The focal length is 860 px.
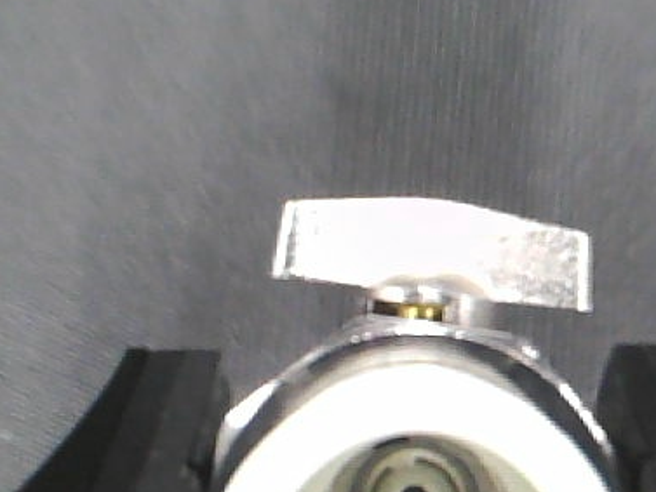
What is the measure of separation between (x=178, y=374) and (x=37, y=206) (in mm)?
146

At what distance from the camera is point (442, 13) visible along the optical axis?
222 millimetres

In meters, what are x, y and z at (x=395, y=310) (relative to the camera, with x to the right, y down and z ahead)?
(0.009, 0.008, 0.114)

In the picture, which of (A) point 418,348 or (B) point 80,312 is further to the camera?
(B) point 80,312

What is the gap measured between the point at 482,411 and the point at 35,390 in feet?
0.560

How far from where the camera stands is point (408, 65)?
0.733ft

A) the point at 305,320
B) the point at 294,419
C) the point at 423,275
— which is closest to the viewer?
the point at 294,419

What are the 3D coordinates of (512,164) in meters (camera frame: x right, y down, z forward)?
(0.048, -0.021, 0.219)

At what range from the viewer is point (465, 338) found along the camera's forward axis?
4.10 inches

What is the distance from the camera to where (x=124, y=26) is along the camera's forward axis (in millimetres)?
235

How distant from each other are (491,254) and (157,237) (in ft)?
0.433

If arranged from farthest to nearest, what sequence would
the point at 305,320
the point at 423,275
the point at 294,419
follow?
the point at 305,320
the point at 423,275
the point at 294,419

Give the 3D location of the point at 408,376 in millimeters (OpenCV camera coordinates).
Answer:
(8, 14, 92)

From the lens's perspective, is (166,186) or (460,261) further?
(166,186)

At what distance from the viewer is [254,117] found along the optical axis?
22.9 centimetres

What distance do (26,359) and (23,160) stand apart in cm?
5.2

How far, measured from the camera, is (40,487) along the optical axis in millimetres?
87

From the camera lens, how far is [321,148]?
22.6 centimetres

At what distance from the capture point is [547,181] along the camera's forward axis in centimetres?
21.7

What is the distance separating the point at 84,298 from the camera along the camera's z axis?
23.3cm

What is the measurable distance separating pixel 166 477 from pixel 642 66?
0.172m

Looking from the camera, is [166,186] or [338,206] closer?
[338,206]
